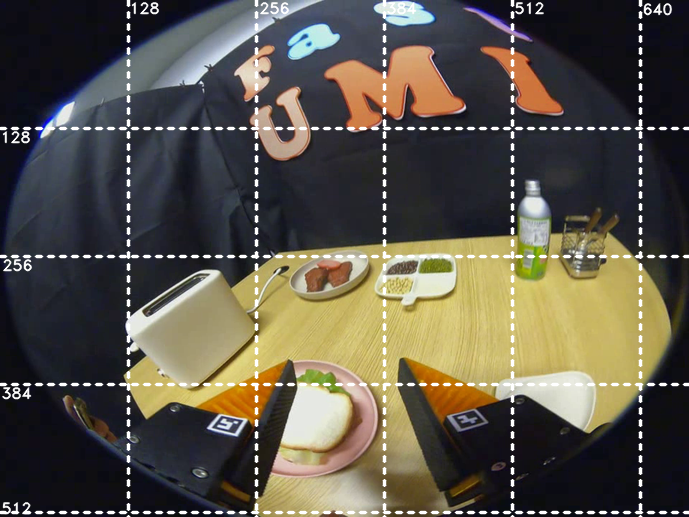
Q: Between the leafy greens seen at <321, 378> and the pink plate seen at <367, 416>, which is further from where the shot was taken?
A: leafy greens
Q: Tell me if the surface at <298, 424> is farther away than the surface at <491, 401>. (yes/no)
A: yes
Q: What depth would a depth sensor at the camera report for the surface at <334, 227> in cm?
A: 93.3
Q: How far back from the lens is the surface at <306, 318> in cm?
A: 44.0
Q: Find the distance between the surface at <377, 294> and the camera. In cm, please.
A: 45.0
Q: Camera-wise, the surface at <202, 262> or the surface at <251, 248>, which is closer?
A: surface at <202, 262>
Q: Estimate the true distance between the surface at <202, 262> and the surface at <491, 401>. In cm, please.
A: 117.7
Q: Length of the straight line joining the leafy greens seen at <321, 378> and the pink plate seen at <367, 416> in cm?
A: 8.6
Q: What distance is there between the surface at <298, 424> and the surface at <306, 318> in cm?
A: 27.3
